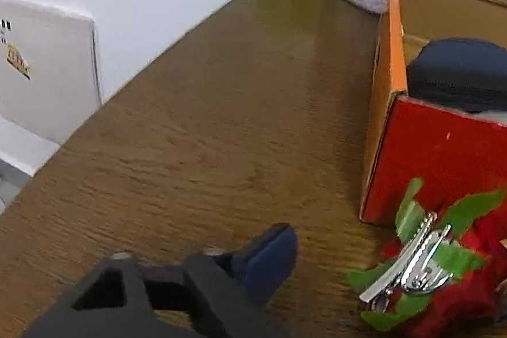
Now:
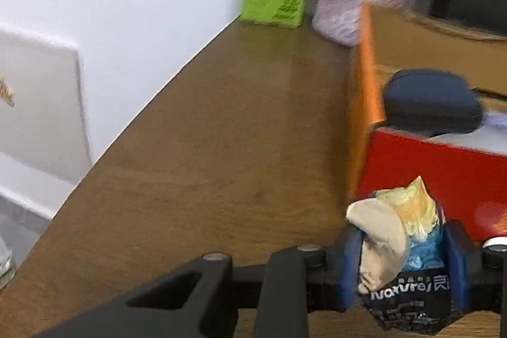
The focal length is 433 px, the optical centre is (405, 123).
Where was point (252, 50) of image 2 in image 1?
[269, 15]
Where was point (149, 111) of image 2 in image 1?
[143, 78]
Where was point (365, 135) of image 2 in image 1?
[387, 106]
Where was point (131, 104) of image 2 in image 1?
hidden
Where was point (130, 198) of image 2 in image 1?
[105, 177]
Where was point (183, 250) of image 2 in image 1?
[157, 243]
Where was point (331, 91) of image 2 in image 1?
[355, 62]
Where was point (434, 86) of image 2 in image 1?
[474, 55]
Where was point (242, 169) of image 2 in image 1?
[240, 147]
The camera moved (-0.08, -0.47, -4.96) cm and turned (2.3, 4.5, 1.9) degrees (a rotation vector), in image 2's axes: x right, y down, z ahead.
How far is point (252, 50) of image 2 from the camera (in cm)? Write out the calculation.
In image 1: (269, 15)
Lens distortion: too large to triangulate
Depth ~ 41.3 cm
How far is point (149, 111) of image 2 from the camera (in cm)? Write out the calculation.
In image 1: (143, 78)
Lens distortion: too large to triangulate
Depth ~ 28.4 cm
